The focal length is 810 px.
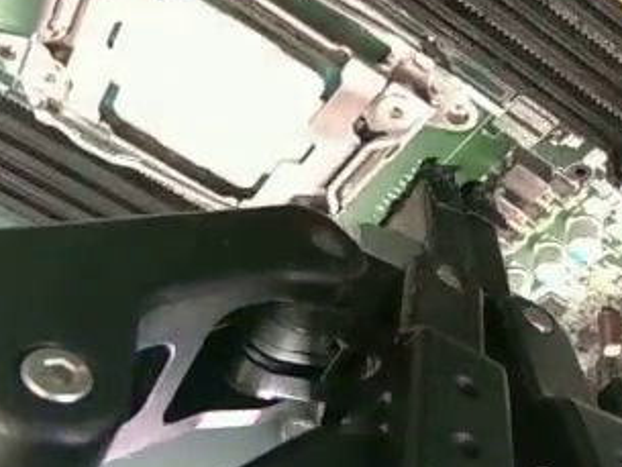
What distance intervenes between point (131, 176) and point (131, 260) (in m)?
0.14

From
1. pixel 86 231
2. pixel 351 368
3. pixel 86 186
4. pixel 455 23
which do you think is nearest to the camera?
pixel 86 231

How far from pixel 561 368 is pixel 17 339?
0.07m

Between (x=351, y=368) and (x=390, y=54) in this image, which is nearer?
(x=351, y=368)

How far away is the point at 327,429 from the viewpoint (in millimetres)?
85

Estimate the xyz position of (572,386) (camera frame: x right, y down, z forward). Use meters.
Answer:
(0.035, 0.021, 0.105)

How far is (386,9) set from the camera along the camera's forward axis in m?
0.17

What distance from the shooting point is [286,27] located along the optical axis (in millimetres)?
171

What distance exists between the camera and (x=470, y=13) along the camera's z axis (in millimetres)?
162

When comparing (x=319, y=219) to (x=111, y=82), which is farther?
(x=111, y=82)

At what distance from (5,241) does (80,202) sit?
15.1 cm

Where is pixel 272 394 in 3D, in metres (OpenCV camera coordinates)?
(-0.005, 0.022, 0.109)

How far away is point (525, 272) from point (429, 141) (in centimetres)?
4.7

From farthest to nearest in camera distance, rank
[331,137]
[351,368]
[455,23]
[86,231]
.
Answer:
[331,137]
[455,23]
[351,368]
[86,231]

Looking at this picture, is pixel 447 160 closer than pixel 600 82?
No

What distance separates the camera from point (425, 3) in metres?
0.16

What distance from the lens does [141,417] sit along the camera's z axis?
0.305ft

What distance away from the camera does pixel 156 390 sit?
9.4 centimetres

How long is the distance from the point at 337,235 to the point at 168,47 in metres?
0.08

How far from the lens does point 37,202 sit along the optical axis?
0.782ft

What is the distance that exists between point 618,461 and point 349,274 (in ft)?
0.14

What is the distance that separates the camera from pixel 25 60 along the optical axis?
0.20m

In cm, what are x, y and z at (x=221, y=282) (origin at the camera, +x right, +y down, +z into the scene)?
(-1.0, 0.6, 9.5)
